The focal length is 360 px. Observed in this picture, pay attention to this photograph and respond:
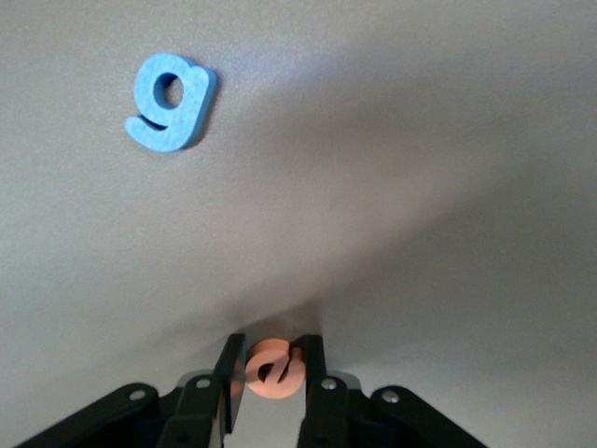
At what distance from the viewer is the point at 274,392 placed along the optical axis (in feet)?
0.515

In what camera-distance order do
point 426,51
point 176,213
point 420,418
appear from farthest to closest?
point 176,213 > point 426,51 > point 420,418

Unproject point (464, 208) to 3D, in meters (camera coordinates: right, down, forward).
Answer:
(0.062, -0.006, 0.136)

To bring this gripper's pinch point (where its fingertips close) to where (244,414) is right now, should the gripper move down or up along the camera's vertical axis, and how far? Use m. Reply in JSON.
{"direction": "down", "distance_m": 0.031}

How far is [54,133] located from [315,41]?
104 mm

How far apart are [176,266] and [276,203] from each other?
5.0 cm

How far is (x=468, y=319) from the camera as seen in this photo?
0.150 metres

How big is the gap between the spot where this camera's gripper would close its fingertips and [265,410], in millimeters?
30

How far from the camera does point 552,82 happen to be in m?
0.121

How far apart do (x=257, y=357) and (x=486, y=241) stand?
0.341ft

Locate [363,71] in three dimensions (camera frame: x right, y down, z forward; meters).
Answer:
(0.022, -0.053, 0.124)

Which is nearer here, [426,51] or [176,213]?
[426,51]

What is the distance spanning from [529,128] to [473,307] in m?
0.072

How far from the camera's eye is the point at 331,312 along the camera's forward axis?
153 millimetres

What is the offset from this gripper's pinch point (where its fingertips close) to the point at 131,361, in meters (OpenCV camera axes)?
(-0.068, 0.003, 0.002)

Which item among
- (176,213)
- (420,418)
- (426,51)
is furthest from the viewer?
(176,213)

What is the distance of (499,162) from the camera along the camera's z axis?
0.428 ft

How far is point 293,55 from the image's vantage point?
0.406ft

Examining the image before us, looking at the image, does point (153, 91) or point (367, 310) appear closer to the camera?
point (153, 91)

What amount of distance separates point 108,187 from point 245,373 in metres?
0.096

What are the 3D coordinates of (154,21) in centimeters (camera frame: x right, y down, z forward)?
(-5.0, -7.0, 12.3)

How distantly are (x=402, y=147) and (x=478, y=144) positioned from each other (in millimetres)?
27

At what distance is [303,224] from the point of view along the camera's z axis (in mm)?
142

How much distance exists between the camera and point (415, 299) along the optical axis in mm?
149

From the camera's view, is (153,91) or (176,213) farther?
(176,213)

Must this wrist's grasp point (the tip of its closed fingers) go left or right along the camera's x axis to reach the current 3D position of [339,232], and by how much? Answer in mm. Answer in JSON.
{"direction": "right", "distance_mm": 26}

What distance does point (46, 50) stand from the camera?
0.128 metres
